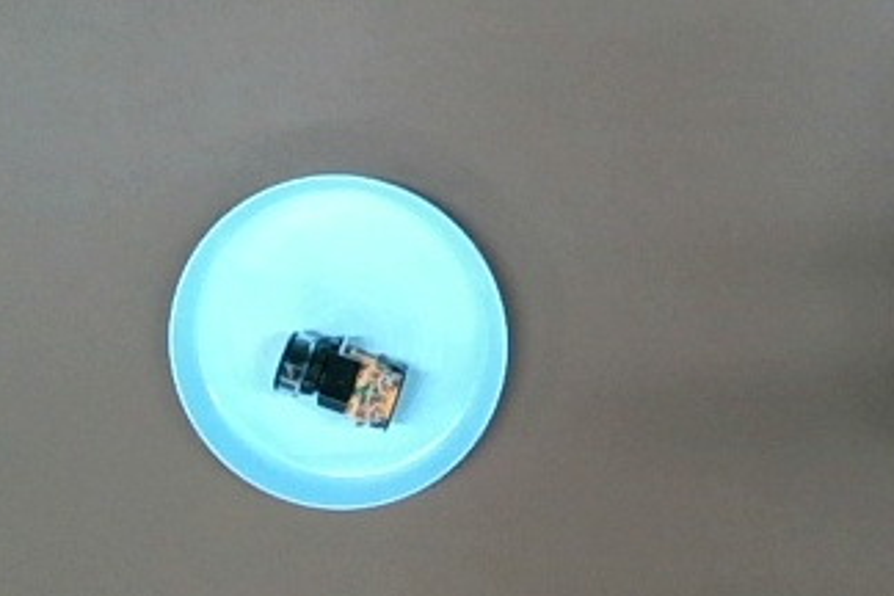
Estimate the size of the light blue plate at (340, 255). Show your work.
Actual size ≈ 18.5 cm
Edge pixels: (169, 342), (506, 342)
Size in pixels = 506 - 169 = 337 px
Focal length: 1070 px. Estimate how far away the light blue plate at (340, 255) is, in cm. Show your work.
Depth = focal length · actual size / size in pixels = 1070 · 18.5 / 337 = 58.7 cm
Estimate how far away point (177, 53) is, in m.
0.586
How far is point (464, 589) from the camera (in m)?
0.620
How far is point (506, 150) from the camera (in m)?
0.590
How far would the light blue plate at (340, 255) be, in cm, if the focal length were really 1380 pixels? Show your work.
Depth = focal length · actual size / size in pixels = 1380 · 18.5 / 337 = 75.8 cm
